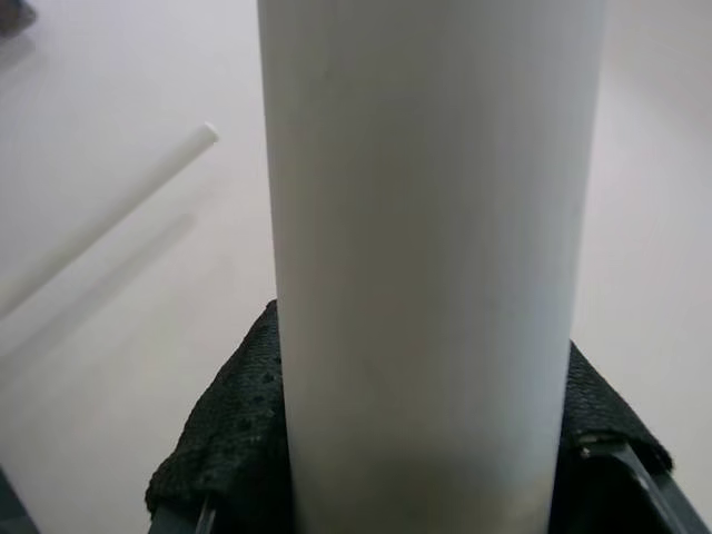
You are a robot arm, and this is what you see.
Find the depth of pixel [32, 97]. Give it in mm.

The camera is 770 millimeters from pixel [32, 97].

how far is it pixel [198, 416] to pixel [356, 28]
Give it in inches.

I'd say 2.1 inches.

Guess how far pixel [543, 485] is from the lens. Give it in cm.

6.1 centimeters.

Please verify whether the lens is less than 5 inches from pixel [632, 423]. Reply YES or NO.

YES.

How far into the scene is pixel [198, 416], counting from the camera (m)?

It's 0.063 meters away.

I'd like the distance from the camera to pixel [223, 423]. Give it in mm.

About 60 millimeters from the camera.

